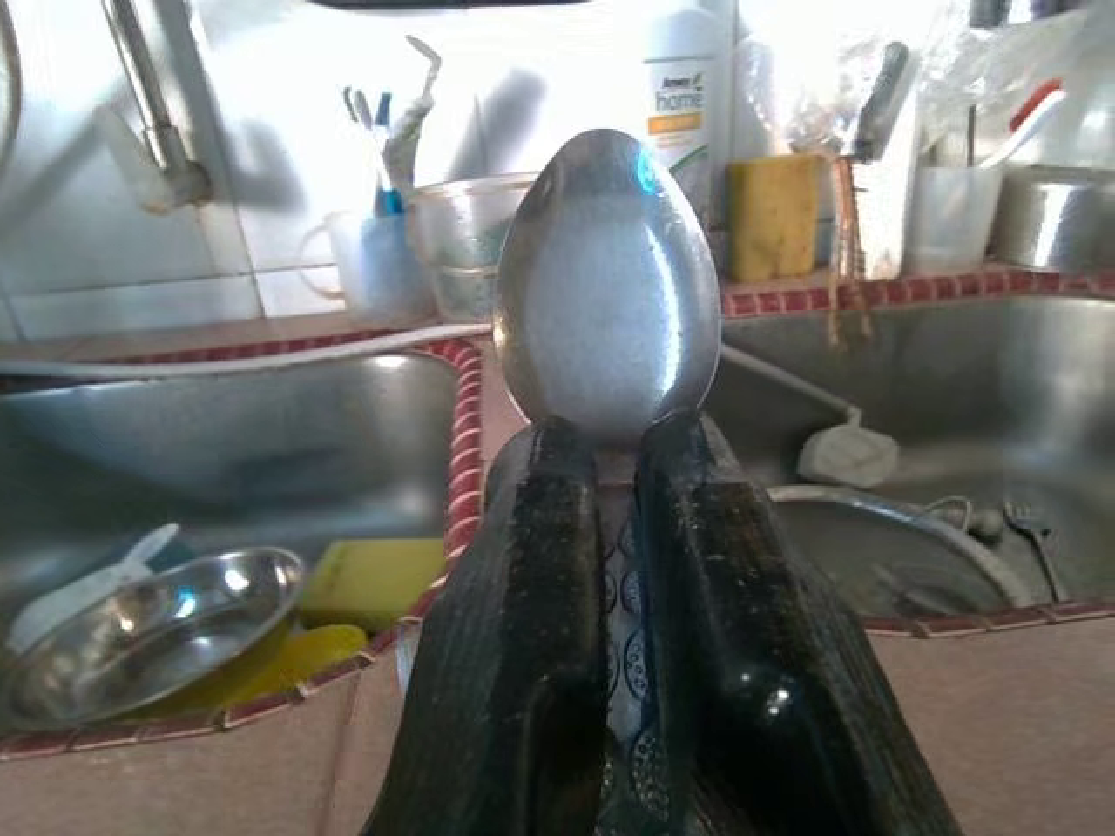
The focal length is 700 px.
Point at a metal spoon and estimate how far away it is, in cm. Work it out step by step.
Location: (608, 288)
Edge pixels: (605, 439), (616, 131)
Span in the image = √((616 - 605)² + (439 - 131)²) = 308 px
True span ≈ 5.2 cm
Distance from the camera = focal length × true span / span in the image = 700 × 5.2 / 308 = 11.8 cm
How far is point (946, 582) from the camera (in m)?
0.42
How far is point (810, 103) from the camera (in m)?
0.46
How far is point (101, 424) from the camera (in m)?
0.49
